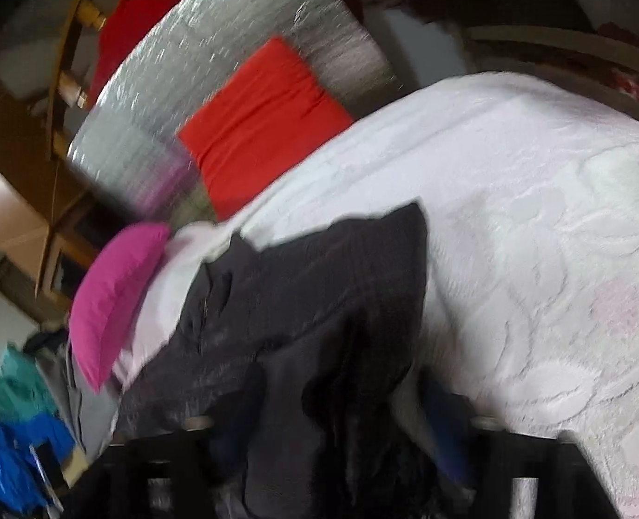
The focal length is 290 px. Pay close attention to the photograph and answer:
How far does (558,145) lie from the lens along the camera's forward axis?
178 mm

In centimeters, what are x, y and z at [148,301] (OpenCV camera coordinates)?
(-37.1, 8.0, 53.3)

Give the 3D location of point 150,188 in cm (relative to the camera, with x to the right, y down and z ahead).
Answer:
(-58.8, -26.1, 85.5)

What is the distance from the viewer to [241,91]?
63.6 cm

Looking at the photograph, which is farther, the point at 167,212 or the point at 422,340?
the point at 167,212

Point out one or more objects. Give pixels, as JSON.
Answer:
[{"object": "jacket", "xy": [311, 313]}]

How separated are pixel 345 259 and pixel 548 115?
27.8 cm

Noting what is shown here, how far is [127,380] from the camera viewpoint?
1.863 feet

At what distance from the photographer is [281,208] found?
44.0cm

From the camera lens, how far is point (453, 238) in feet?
0.651

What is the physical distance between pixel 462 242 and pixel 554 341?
0.328 ft

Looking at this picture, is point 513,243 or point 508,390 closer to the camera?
point 508,390

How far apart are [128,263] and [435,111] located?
0.596m

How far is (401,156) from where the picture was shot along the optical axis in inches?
12.24

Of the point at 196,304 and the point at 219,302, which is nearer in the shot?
the point at 219,302

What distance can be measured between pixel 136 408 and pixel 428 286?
399mm

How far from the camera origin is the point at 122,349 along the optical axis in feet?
1.898

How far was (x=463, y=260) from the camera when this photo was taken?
7.16 inches
